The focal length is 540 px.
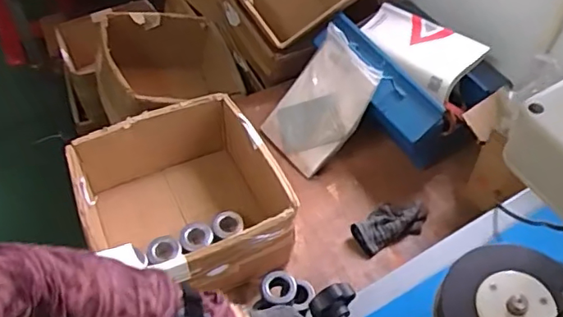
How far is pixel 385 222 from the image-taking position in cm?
103.1

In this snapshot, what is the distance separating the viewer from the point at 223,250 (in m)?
0.846

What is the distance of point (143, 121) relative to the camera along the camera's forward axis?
0.993 m

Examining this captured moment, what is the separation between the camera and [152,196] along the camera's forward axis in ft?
3.497

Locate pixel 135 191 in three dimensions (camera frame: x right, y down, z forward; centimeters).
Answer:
(-29.1, 6.6, 107.1)

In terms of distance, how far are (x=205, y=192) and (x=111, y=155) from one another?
0.636ft

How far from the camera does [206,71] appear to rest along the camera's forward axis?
59.95 inches

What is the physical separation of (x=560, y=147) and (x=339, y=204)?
89.8cm

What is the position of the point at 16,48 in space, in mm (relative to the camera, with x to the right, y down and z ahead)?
(-1035, -427, 2094)

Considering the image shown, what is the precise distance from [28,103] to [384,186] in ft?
5.271

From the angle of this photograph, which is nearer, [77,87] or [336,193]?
[336,193]

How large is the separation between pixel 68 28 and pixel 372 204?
113.5cm

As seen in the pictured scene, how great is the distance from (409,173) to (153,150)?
0.541 metres

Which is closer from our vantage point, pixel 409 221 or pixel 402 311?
pixel 402 311

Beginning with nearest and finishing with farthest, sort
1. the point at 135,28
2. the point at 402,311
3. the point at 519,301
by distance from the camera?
the point at 519,301, the point at 402,311, the point at 135,28

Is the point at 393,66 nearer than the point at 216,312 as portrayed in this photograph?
No

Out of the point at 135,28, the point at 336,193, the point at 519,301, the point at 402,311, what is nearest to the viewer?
the point at 519,301

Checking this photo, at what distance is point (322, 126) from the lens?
1119 millimetres

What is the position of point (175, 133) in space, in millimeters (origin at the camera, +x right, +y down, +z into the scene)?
(-207, -49, 1045)

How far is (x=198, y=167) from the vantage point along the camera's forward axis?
112.4 cm

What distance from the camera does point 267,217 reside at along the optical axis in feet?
2.876

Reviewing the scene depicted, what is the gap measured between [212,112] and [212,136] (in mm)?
69

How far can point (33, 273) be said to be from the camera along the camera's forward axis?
1.424 feet
